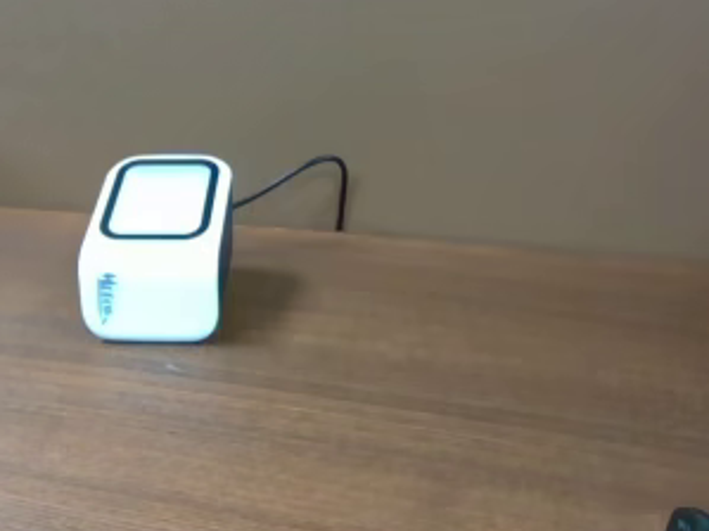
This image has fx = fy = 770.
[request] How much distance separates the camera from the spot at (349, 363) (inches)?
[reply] 18.5
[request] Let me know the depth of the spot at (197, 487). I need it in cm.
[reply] 36.8
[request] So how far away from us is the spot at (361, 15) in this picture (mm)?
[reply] 575
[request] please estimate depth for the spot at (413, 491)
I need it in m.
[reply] 0.371
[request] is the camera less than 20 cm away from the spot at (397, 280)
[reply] No.
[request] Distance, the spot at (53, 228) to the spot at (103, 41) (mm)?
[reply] 166
